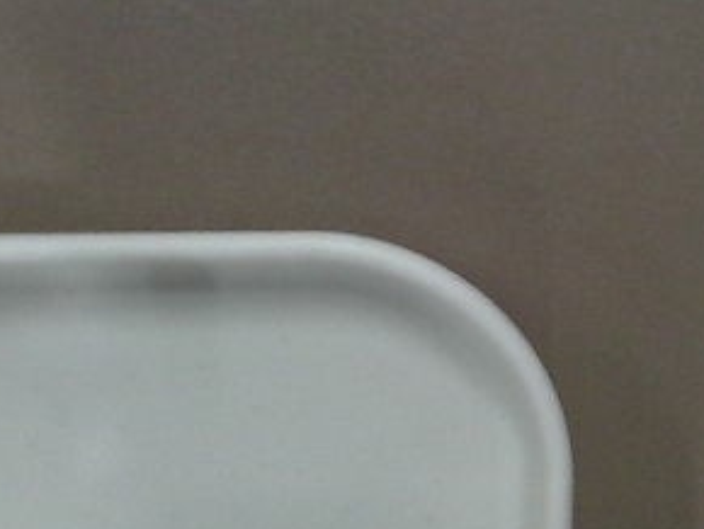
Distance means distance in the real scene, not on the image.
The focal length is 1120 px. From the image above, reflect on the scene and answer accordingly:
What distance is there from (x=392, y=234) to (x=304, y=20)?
0.031 m

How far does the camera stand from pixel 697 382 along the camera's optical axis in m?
0.157

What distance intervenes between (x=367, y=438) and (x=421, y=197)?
0.035 metres

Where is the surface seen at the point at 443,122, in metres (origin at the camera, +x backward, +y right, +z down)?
(-0.152, 0.012, -0.019)

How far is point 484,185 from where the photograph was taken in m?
0.153

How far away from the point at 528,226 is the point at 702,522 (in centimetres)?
5.2

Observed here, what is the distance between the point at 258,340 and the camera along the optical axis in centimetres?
15.9

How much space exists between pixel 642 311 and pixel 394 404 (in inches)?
1.47

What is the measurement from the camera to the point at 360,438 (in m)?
0.161

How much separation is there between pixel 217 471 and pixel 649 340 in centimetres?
6.4

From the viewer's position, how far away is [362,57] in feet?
0.496

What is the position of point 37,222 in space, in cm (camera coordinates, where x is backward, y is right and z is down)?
(-15.9, -4.3, -0.6)

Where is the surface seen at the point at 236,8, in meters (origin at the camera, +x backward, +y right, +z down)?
(-0.151, -0.015, -0.034)

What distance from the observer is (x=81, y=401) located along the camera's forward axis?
0.163 meters

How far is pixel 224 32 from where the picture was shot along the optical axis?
0.498 ft

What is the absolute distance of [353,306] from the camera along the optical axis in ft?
0.517

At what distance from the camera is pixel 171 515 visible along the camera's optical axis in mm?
165

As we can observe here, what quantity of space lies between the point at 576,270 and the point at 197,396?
0.056m
